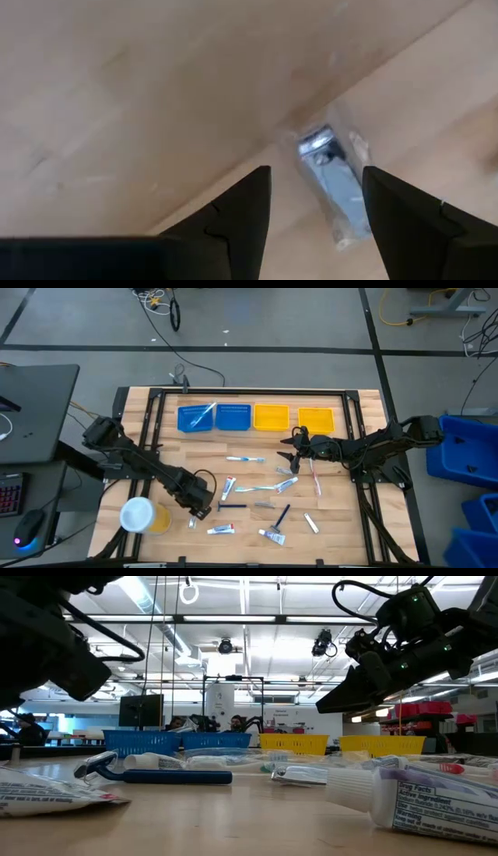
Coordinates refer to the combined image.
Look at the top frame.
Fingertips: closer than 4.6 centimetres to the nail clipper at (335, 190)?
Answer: yes
